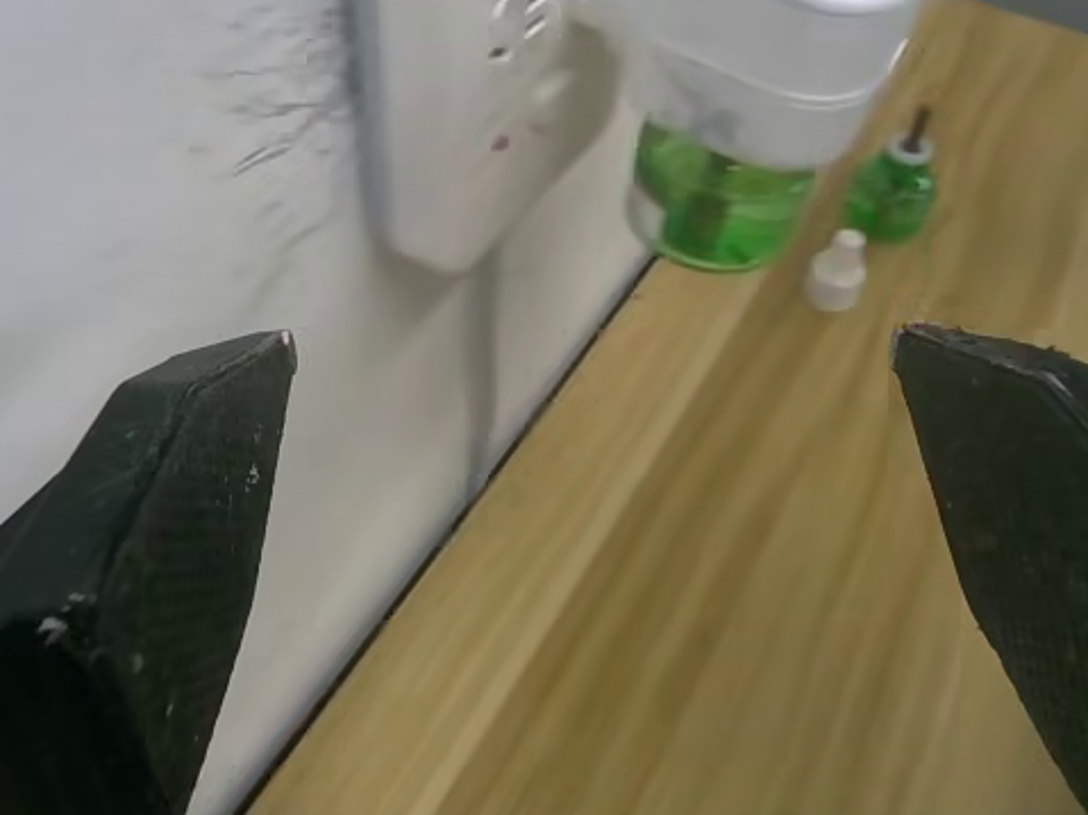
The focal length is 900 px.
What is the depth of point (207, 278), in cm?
18.1
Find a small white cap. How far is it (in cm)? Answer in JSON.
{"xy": [839, 271], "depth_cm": 44.0}
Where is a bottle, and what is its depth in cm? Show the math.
Location: (714, 212)
Opposite edges: (635, 184), (792, 231)
Apparent span = √((792 − 635)² + (231 − 184)²) = 164 px
Physical span ≈ 4.0 cm
Distance from the camera = focal length × physical span / apparent span = 900 × 4.0 / 164 = 22.0 cm
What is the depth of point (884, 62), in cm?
17.3
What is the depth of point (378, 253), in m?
0.23
